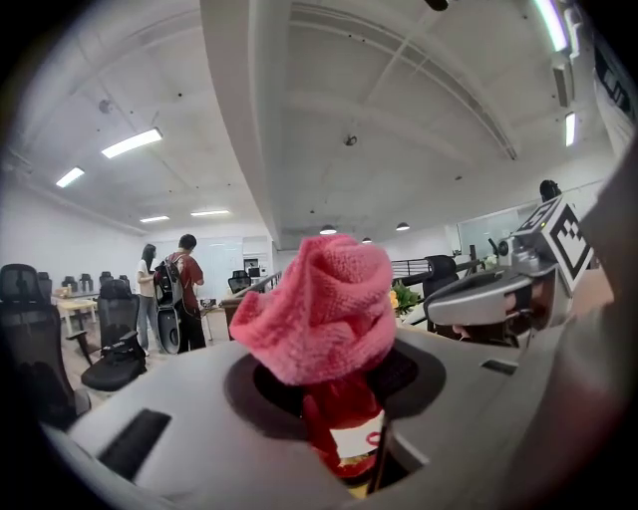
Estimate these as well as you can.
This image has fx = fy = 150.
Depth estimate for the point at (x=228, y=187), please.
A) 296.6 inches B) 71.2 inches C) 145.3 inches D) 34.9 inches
C) 145.3 inches

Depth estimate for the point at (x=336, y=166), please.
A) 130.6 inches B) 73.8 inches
A) 130.6 inches

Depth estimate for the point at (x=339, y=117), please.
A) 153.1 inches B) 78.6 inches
B) 78.6 inches

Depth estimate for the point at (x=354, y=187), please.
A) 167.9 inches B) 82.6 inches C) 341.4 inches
A) 167.9 inches

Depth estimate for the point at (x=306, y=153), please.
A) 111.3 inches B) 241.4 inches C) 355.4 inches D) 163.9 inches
A) 111.3 inches

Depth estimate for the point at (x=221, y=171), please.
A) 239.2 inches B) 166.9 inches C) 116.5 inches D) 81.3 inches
C) 116.5 inches

